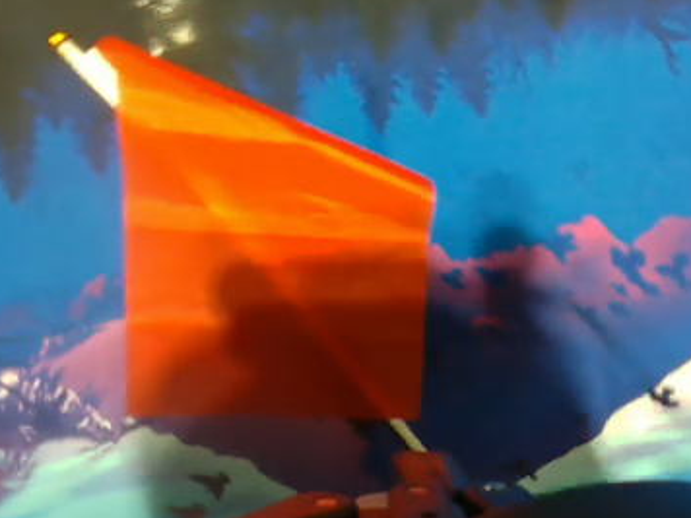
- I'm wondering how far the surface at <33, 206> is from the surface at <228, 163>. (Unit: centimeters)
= 9.0
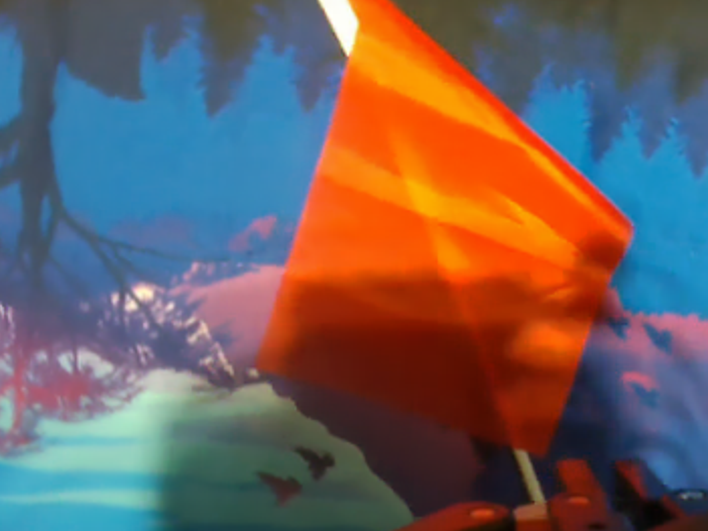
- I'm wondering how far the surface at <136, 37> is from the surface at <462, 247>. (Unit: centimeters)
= 16.5
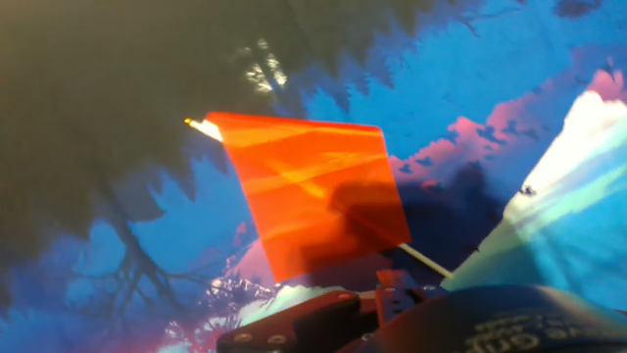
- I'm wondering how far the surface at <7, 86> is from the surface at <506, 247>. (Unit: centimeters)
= 49.4
